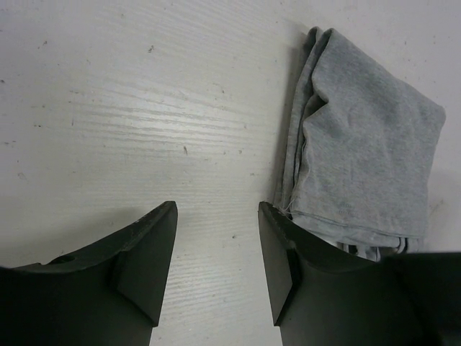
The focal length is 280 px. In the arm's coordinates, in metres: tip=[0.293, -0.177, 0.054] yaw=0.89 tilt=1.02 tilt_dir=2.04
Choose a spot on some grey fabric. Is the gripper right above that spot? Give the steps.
Grey fabric: pixel (364, 131)
Spot straight below the gripper: (183, 202)
Gap right in the image ≈ 0.165 m
Gap up in the image ≈ 0.057 m
Image right, in the arm's axes = (cos(yaw), sin(yaw)) = (cos(0.89), sin(0.89)) = (0.629, 0.777)
Image up, in the arm's axes = (-sin(yaw), cos(yaw)) = (-0.777, 0.629)
Move = gap right × image right + gap up × image up = 0.165 × (0.629, 0.777) + 0.057 × (-0.777, 0.629) = (0.059, 0.164) m
Target = tip + move = (0.293, -0.177) + (0.059, 0.164) = (0.352, -0.013) m
Distance to move = √(0.059² + 0.164²) = 0.174 m
Lined up (within 0.02 m)? 0.174 ≥ 0.02, so no
